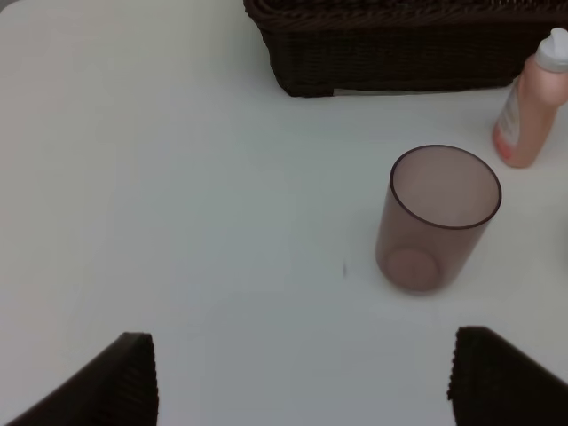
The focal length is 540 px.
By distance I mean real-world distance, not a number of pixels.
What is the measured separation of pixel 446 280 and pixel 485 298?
39 mm

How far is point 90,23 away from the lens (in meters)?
0.592

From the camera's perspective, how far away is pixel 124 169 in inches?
18.57

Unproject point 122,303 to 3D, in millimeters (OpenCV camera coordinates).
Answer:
(-121, 64, 396)

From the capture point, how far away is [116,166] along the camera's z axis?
47.4 cm

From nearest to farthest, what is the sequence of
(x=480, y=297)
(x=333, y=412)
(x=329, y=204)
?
(x=333, y=412) → (x=480, y=297) → (x=329, y=204)

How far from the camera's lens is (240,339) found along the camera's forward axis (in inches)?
15.01

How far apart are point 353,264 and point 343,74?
0.189m

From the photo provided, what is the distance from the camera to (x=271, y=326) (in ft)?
1.271

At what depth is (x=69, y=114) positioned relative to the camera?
20.10 inches

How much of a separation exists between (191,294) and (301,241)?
0.095 metres

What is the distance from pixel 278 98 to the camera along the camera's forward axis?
52.7 centimetres

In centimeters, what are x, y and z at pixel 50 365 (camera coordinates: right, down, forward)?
(-16.2, 10.1, 36.9)

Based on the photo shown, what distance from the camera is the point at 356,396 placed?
359 mm

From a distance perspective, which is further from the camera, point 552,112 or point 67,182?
point 67,182

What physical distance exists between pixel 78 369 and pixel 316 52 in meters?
0.317

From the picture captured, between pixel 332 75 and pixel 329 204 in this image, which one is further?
pixel 332 75

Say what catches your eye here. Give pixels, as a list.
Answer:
- cup (439, 217)
